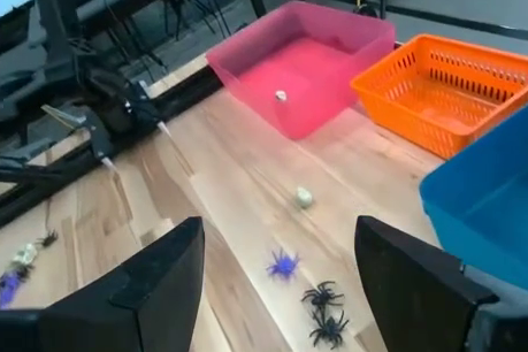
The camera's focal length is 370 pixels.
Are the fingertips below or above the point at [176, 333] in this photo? Above
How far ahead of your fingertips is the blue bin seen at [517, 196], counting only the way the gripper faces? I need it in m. 0.185 m
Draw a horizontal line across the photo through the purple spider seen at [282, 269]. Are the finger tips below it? No
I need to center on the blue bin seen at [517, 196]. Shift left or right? Right
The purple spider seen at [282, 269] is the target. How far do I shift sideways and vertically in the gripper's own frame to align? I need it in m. Right by 0.019 m, down by 0.155 m
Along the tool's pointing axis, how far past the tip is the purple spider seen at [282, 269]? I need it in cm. 19.6 cm
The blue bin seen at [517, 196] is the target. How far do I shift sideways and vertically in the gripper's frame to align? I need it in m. Right by 0.212 m, down by 0.075 m
